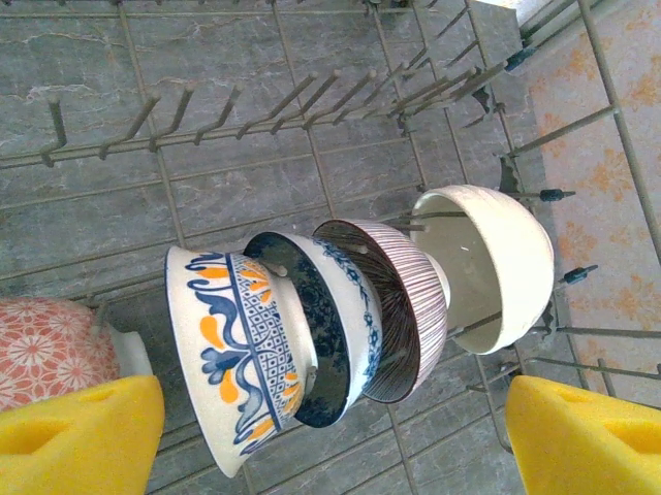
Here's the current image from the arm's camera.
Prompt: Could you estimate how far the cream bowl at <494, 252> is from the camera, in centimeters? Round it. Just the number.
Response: 22

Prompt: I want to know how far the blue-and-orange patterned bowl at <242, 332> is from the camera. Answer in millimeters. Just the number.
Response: 174

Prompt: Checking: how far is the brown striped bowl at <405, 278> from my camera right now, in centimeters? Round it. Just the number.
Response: 20

